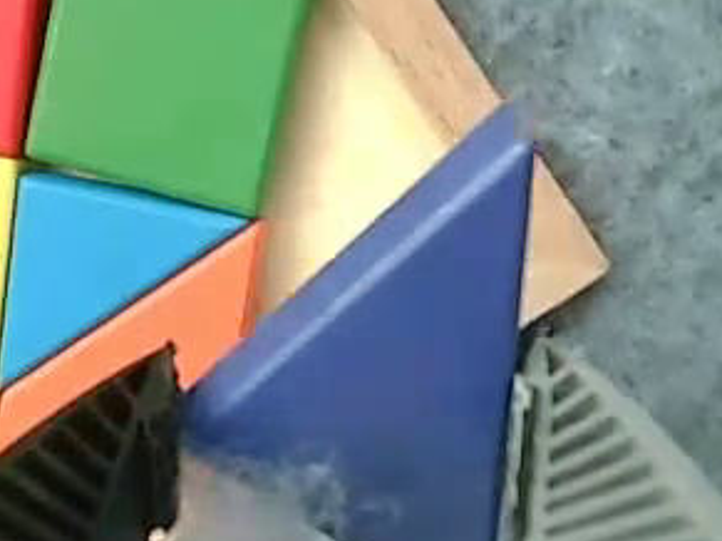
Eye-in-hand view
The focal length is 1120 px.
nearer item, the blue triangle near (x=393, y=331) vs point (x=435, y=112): the blue triangle near (x=393, y=331)
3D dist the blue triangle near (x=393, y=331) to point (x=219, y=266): 0.05 metres
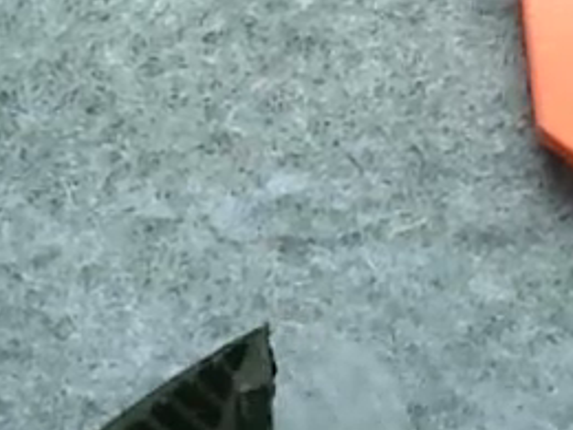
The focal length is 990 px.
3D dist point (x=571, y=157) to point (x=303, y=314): 0.05 metres
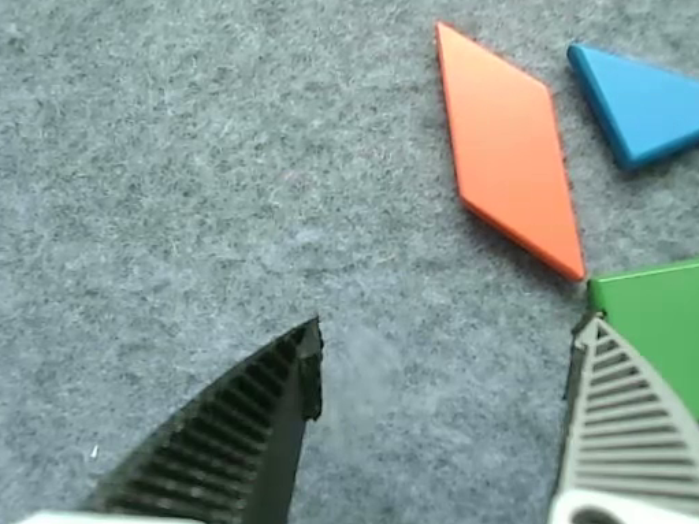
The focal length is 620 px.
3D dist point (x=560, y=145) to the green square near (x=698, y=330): 0.05 metres
